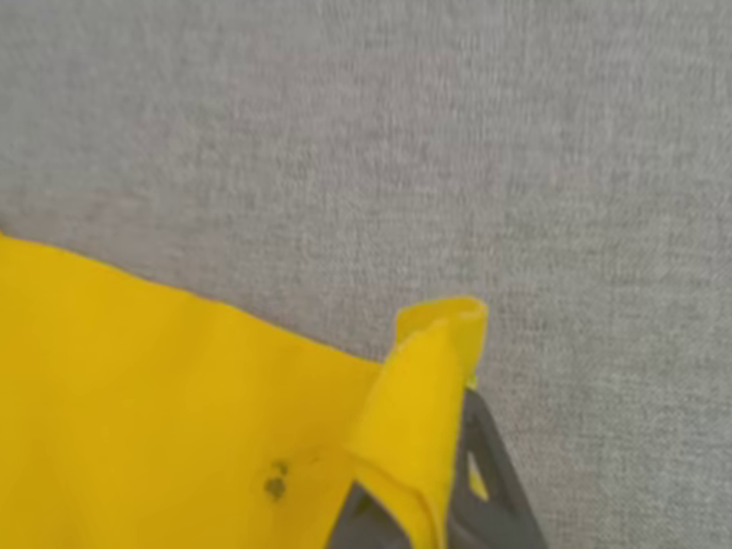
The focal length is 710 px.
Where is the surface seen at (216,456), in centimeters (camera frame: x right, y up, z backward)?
(-2.9, -3.6, -13.9)

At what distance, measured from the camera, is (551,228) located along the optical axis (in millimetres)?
148

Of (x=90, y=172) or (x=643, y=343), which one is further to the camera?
(x=90, y=172)

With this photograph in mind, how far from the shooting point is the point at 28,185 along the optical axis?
0.172 meters

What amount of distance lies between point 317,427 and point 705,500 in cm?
7.8

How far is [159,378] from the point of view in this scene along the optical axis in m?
0.147

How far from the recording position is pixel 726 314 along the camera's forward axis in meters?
0.139

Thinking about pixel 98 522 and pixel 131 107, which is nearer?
pixel 98 522

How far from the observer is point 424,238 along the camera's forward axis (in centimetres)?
15.3

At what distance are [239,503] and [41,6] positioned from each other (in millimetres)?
131

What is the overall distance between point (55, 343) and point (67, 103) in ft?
0.195

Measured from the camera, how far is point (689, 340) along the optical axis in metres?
0.139

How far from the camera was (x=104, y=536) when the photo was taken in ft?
0.459

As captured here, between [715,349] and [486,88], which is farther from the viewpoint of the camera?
[486,88]

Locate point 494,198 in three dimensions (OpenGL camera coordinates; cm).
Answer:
(2.8, 1.6, -15.2)

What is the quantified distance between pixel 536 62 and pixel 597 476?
8.9cm

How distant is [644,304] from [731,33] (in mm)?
63

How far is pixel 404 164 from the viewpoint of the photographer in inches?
6.18

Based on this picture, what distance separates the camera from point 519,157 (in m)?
0.153

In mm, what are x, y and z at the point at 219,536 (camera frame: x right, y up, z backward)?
(-28, -50, -135)

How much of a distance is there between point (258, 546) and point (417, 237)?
70 mm
